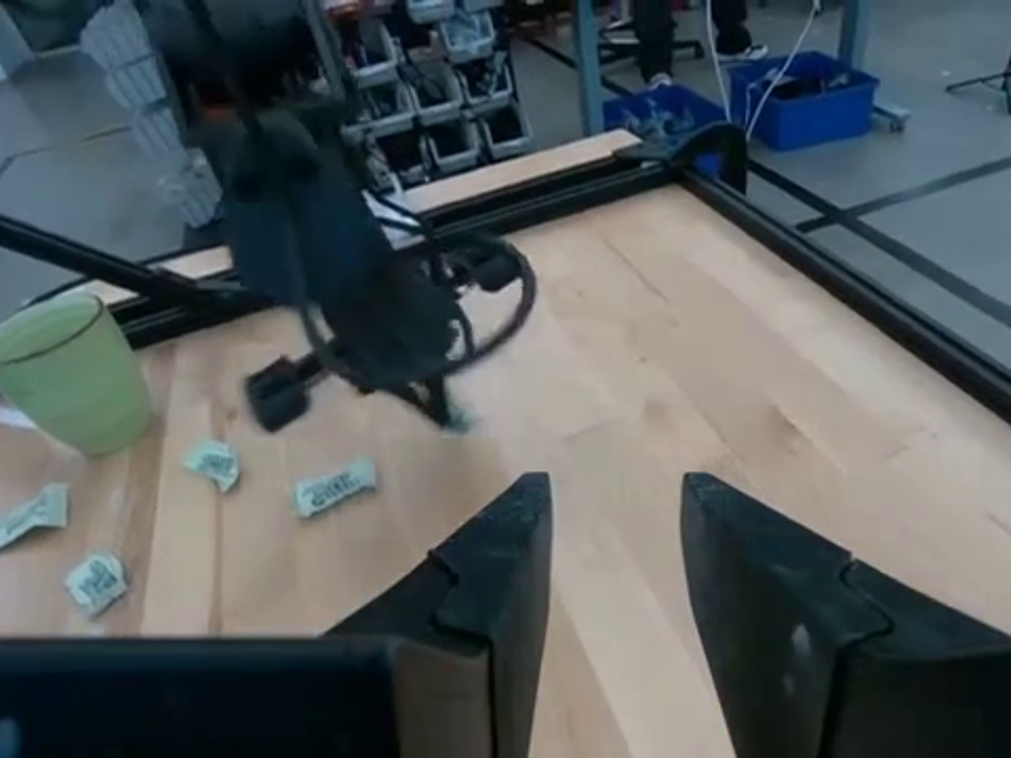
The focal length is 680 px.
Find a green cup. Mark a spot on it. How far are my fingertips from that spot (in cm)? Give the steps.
Where the fingertips would meet: at (612, 497), depth ≈ 10.9 cm
Green cup: at (53, 356), depth ≈ 46.1 cm
Forward = object depth - fingertip depth = 46.1 - 10.9 = 35.2 cm
Right of the fingertips ≈ -34.7 cm
Down from the fingertips ≈ -3.5 cm
Straight-line distance = √(forward² + right² + down²) = √(35.2² + (-34.7)² + (-3.5)²) = 49.6 cm
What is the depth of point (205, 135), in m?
0.305
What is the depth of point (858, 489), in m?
0.400
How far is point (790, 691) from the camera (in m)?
0.068
